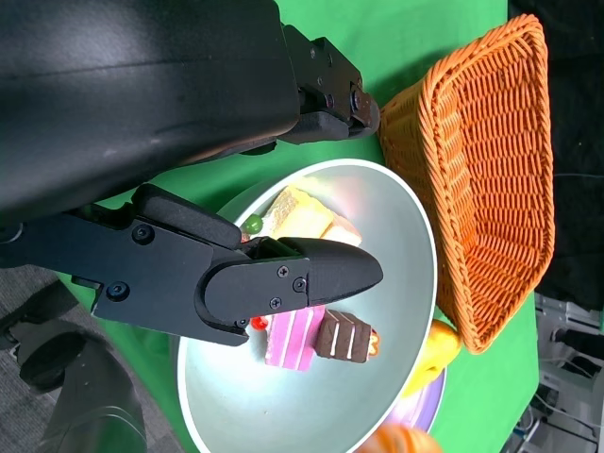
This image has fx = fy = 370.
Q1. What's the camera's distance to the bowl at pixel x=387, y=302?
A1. Close to 285 millimetres.

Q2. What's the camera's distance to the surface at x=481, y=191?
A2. Close to 444 millimetres.

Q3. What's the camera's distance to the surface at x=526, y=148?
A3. Close to 396 millimetres.

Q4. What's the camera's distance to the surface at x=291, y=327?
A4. Close to 253 millimetres.

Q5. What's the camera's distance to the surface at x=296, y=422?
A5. Close to 239 millimetres.

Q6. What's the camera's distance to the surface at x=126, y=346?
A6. Close to 248 millimetres.

